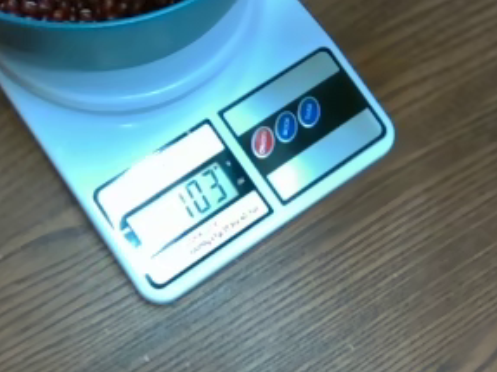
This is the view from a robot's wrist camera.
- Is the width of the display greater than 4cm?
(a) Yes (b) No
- (b) No
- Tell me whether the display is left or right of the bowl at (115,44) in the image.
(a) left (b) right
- (b) right
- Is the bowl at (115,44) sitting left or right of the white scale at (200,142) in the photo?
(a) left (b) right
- (a) left
